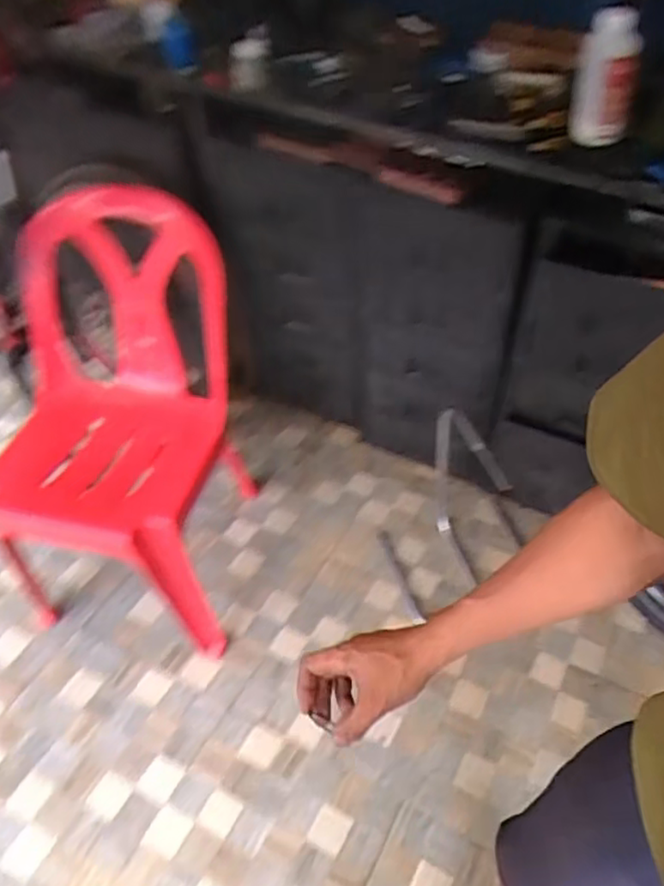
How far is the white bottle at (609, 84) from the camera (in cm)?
103.3
